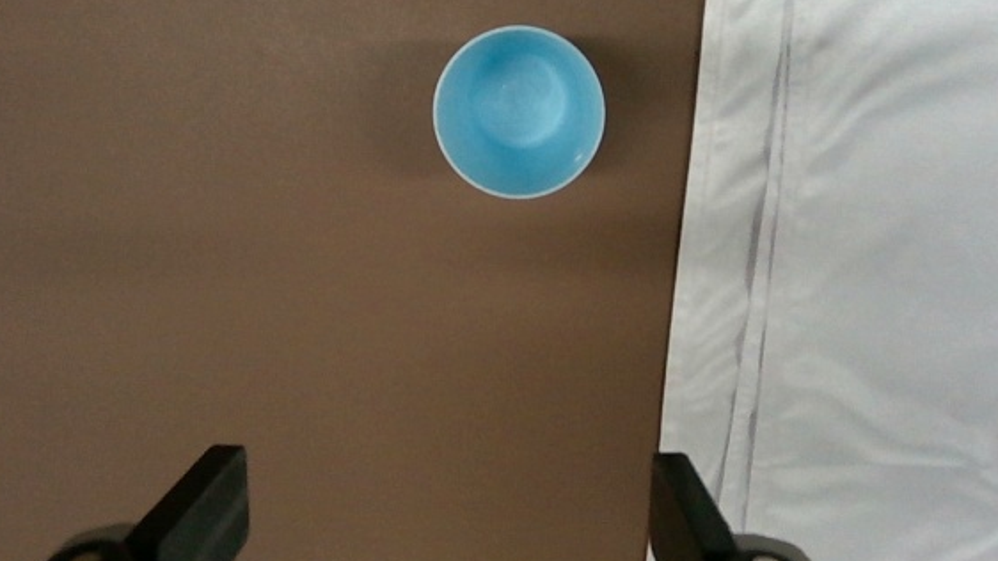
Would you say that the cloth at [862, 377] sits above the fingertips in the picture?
yes
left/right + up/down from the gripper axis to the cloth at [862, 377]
right: 0.233m and down: 0.052m
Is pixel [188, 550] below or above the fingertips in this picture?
below
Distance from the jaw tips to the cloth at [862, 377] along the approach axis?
about 0.247m
